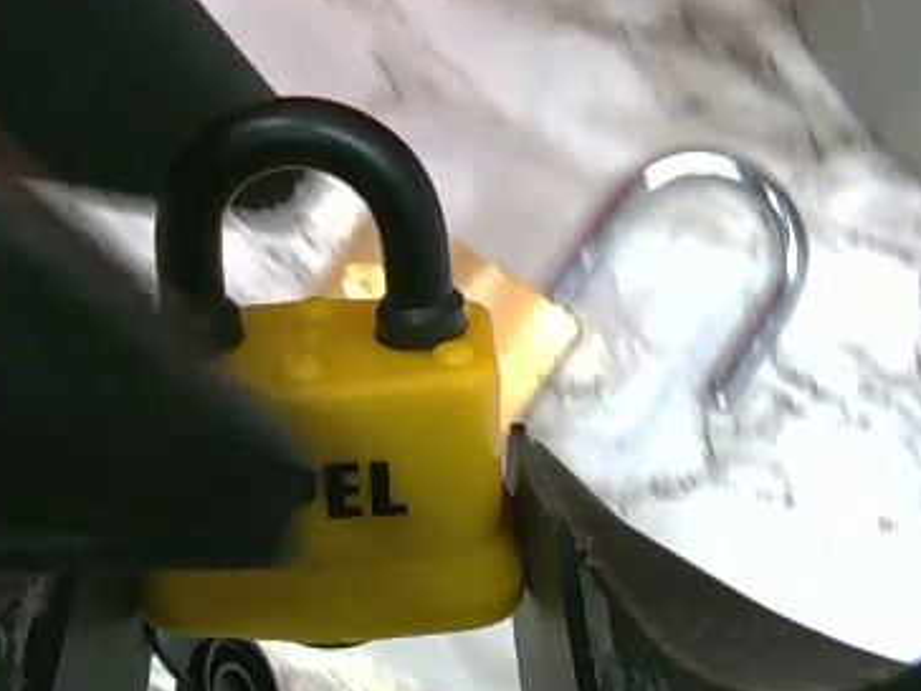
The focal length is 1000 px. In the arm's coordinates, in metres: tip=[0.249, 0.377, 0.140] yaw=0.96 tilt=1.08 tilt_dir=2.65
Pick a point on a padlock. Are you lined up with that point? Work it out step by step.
Padlock: at (385, 385)
Where the gripper would land if lowered straight down: (338, 470)
Offset right in the picture ~ 0.016 m
Offset up in the picture ~ 0.006 m
Picture right, in the arm's axes = (cos(yaw), sin(yaw)) = (cos(0.96), sin(0.96)) = (0.574, 0.819)
Picture up, in the arm's axes = (-sin(yaw), cos(yaw)) = (-0.819, 0.574)
Move = offset right * picture right + offset up * picture up = 0.016 * (0.574, 0.819) + 0.006 * (-0.819, 0.574) = (0.004, 0.017) m
Goal = tip + move = (0.249, 0.377) + (0.004, 0.017) = (0.253, 0.394) m
Length of the move = sqrt(0.004**2 + 0.017**2) = 0.017 m
Lined up (within 0.02 m)? 0.017 < 0.02, so yes
